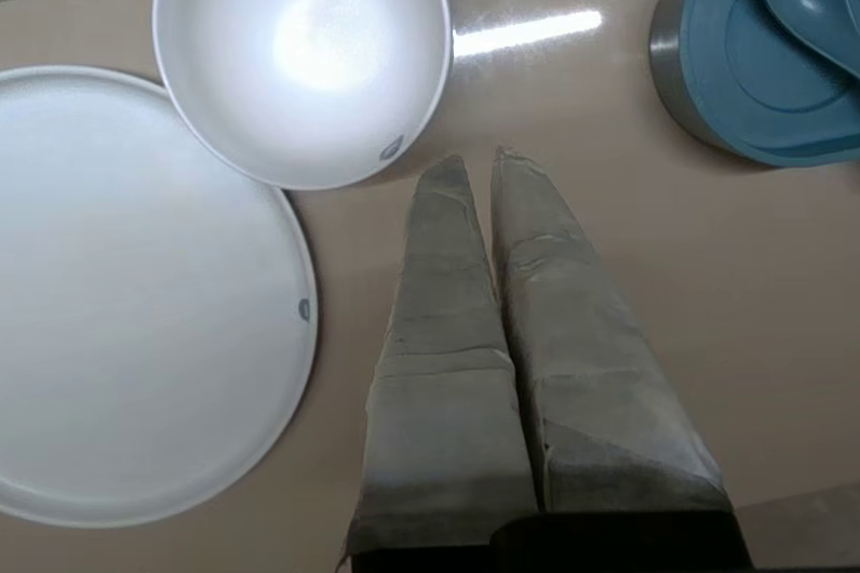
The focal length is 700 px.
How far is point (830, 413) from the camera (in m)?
0.397
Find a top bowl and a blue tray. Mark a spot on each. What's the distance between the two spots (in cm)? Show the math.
Top bowl: at (301, 27), depth ≈ 31.6 cm
Blue tray: at (762, 100), depth ≈ 34.5 cm
Offset in the image plane ≈ 22.5 cm
Depth offset = 34.5 − 31.6 = 2.9 cm
Straight-line distance = √(offset in the image plane² + depth offset²) = √(22.5² + 2.9²) = 22.7 cm
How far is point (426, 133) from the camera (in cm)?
36.8
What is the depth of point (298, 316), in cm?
37.5
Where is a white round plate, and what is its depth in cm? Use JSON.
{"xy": [76, 308], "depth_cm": 37.7}
